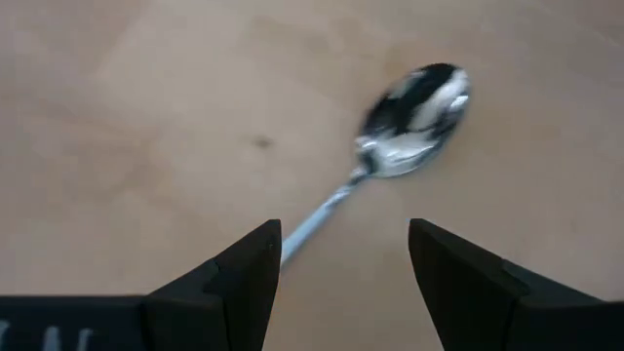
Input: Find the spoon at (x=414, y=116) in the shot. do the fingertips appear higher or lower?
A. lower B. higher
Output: A
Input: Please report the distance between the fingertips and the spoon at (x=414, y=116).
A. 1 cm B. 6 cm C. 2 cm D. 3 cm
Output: B
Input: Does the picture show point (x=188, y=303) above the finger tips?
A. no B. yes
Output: A
